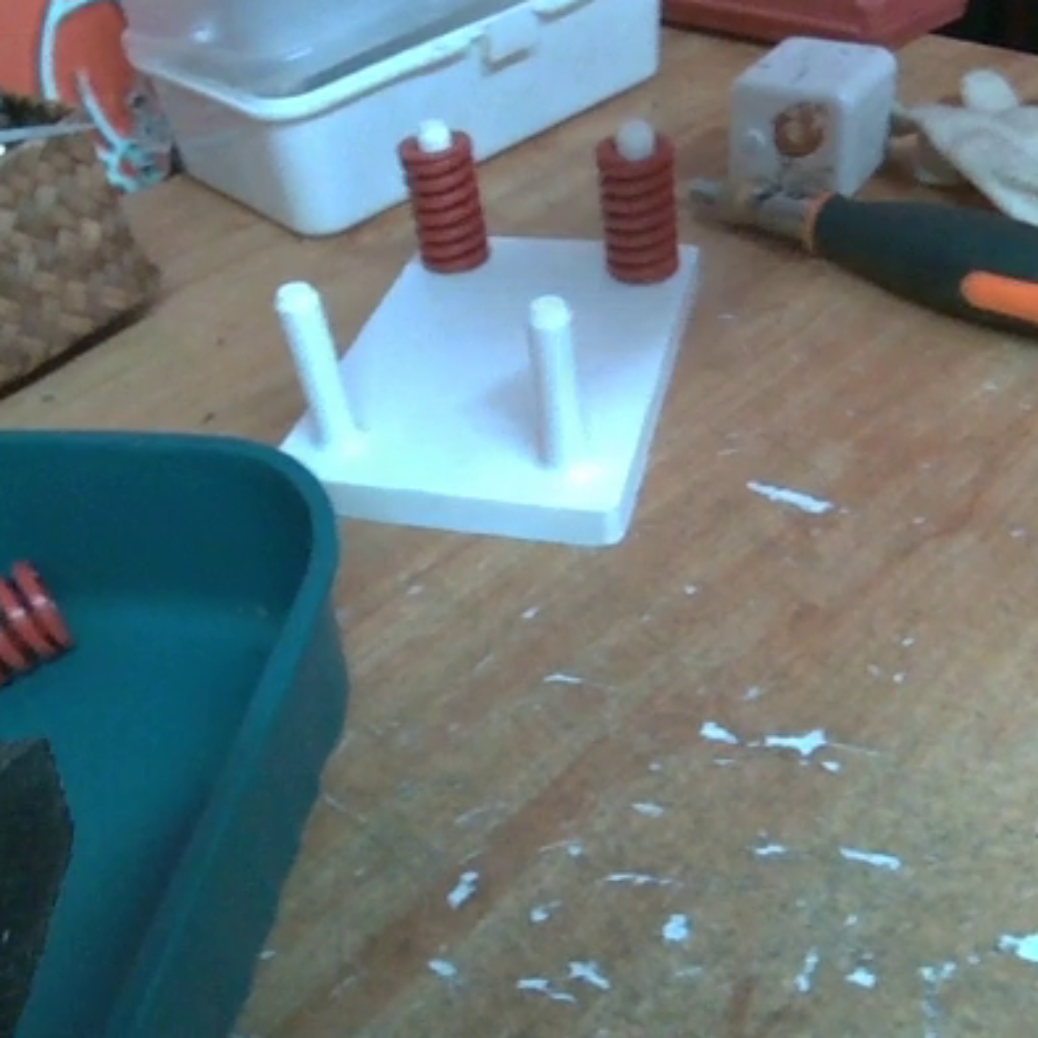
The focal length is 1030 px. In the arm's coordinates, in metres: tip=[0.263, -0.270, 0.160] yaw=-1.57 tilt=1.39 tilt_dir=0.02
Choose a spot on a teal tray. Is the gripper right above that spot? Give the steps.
Teal tray: pixel (187, 550)
Where the gripper would land: below the image
Offset right in the image ≈ -0.117 m
Offset up in the image ≈ 0.156 m
Image right, in the arm's axes = (cos(yaw), sin(yaw)) = (cos(-1.57), sin(-1.57)) = (0.001, -1.000)
Image up, in the arm's axes = (-sin(yaw), cos(yaw)) = (1.000, 0.001)
Move = offset right · image right + offset up · image up = -0.117 · (0.001, -1.000) + 0.156 · (1.000, 0.001) = (0.156, 0.117) m
Target = tip + move = (0.263, -0.270) + (0.156, 0.117) = (0.419, -0.153) m
Distance to move = √(0.156² + 0.117²) = 0.195 m
Lined up (within 0.02 m)? 0.195 ≥ 0.02, so no
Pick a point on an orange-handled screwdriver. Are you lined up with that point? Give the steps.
Orange-handled screwdriver: pixel (981, 266)
Where the gripper would land: below the image
Offset right in the image ≈ 0.141 m
Offset up in the image ≈ 0.275 m
Image right, in the arm's axes = (cos(yaw), sin(yaw)) = (cos(-1.57), sin(-1.57)) = (0.001, -1.000)
Image up, in the arm's axes = (-sin(yaw), cos(yaw)) = (1.000, 0.001)
Move = offset right · image right + offset up · image up = 0.141 · (0.001, -1.000) + 0.275 · (1.000, 0.001) = (0.275, -0.141) m
Target = tip + move = (0.263, -0.270) + (0.275, -0.141) = (0.538, -0.411) m
Distance to move = √(0.275² + (-0.141)²) = 0.309 m
Lined up (within 0.02 m)? 0.309 ≥ 0.02, so no
